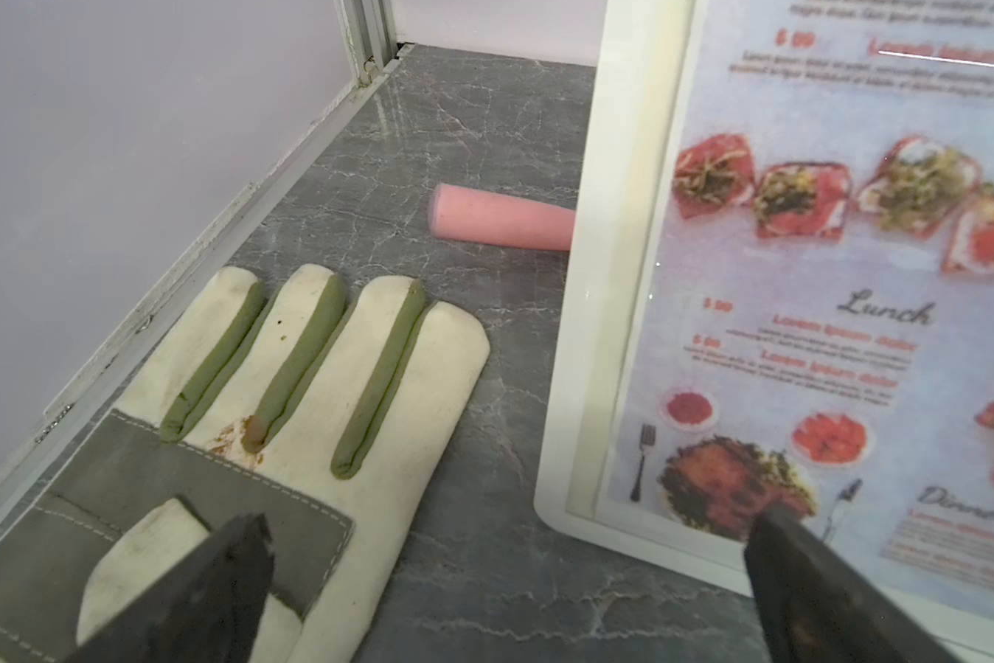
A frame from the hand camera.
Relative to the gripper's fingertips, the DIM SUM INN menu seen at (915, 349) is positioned 9 cm to the right, 2 cm up and 3 cm forward.
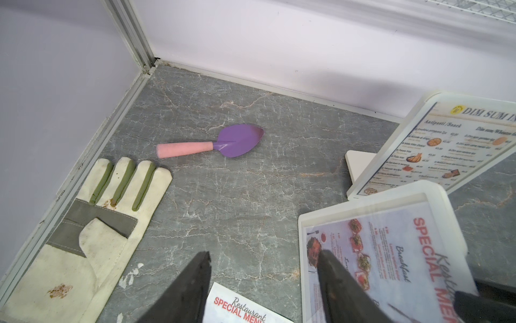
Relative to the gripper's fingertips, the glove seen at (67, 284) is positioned 29 cm to the left, 19 cm down and 10 cm forward.
